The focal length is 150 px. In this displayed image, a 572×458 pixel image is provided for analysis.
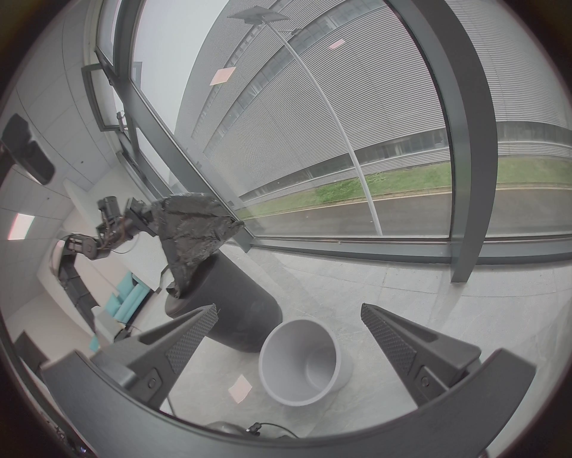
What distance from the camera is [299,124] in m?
0.463

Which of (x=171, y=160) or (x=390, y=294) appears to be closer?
(x=390, y=294)

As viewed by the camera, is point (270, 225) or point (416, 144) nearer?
point (416, 144)

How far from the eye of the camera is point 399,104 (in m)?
0.267

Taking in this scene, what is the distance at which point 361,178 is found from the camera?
488mm

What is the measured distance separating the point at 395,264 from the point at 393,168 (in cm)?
38.6

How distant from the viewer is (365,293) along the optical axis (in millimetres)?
554

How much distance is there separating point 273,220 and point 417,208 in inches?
30.96

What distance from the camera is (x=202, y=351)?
2.479ft

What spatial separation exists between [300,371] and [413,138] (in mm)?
788

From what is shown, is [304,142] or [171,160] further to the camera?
[171,160]

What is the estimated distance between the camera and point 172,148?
0.910m

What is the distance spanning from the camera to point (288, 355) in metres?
0.412

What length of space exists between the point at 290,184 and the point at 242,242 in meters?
0.825

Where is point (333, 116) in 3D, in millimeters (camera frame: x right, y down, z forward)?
(139, -337, 386)

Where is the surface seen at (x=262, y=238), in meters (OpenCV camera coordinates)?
(-0.206, 0.066, 1.278)

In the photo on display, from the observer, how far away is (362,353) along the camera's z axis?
39.7cm

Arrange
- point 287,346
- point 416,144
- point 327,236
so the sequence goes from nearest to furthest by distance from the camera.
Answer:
point 416,144 < point 287,346 < point 327,236

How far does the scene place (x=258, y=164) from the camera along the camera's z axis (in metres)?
0.704

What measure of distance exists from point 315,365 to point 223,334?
0.350 meters

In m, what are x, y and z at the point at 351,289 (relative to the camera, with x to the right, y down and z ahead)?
(0.272, 0.248, 0.600)

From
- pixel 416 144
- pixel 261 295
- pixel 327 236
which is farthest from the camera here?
pixel 327 236

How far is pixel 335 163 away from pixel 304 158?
0.396ft
